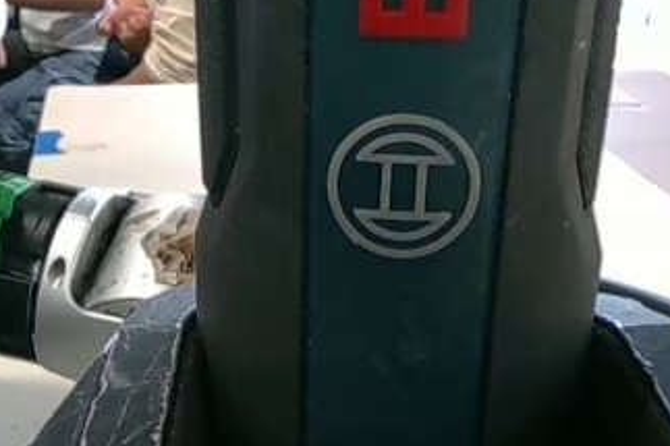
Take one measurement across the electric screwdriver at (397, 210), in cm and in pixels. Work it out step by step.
Real span ≈ 3.1 cm
Edges: (208, 210), (592, 210)
Span in the image = 592 − 208 = 384 px
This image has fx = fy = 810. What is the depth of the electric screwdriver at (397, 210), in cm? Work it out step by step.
Distance = focal length × real span ÷ span in the image = 810 × 3.1 ÷ 384 = 6.5 cm
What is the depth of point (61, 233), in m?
0.236
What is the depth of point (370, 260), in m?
0.063
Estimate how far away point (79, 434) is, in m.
0.063
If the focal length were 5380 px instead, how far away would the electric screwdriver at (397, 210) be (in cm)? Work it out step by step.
Distance = focal length × real span ÷ span in the image = 5380 × 3.1 ÷ 384 = 43.4 cm
